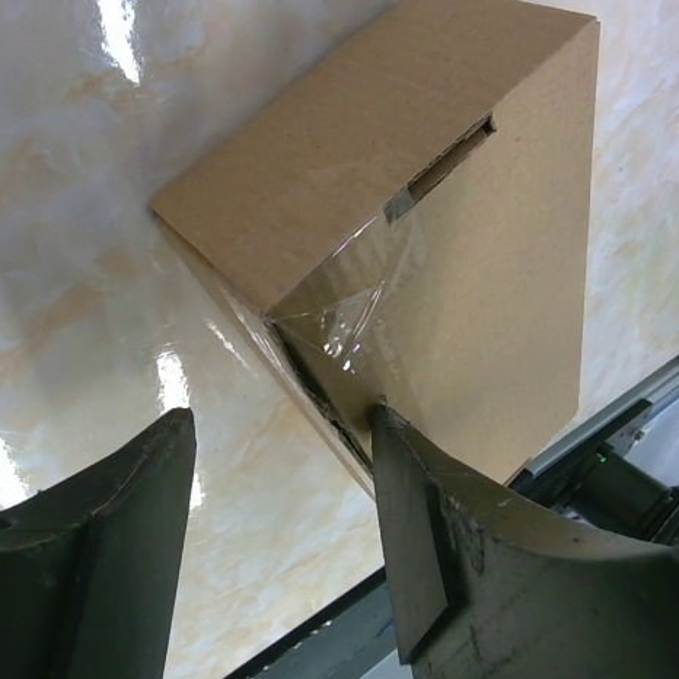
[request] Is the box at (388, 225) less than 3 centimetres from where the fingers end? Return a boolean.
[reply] false
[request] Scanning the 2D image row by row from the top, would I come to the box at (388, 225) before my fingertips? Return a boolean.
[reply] true
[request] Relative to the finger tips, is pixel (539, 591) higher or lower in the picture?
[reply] lower
